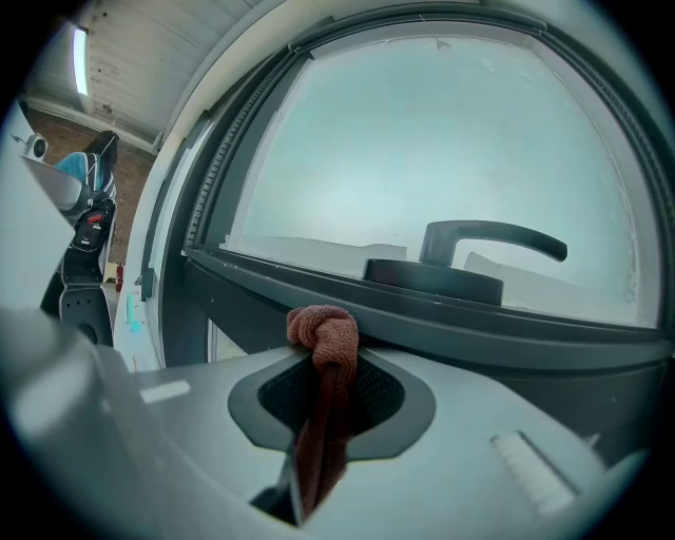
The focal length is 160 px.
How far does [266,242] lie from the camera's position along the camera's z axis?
0.253 meters

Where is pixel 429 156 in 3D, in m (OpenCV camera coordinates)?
(0.111, -0.132, 0.156)

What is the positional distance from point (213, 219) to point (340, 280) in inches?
12.34

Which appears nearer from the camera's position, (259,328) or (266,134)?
(259,328)

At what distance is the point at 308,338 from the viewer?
0.089 meters

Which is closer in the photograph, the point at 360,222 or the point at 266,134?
the point at 360,222

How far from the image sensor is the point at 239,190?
1.018 feet

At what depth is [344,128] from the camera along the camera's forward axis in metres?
0.218

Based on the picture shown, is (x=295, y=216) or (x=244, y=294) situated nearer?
(x=244, y=294)

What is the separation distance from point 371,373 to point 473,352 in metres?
0.054

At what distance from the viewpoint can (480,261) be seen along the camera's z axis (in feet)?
0.407

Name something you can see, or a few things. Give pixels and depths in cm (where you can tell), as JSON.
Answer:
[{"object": "red-brown cloth", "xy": [322, 348], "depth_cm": 8.1}, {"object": "window handle", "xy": [492, 230]}]

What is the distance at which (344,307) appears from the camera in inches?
4.31

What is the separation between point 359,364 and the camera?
0.077 meters

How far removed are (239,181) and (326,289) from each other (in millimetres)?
350

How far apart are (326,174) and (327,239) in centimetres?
10.3

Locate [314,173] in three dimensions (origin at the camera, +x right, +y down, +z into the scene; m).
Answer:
(-0.037, -0.143, 0.228)

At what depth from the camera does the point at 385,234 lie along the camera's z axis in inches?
6.68
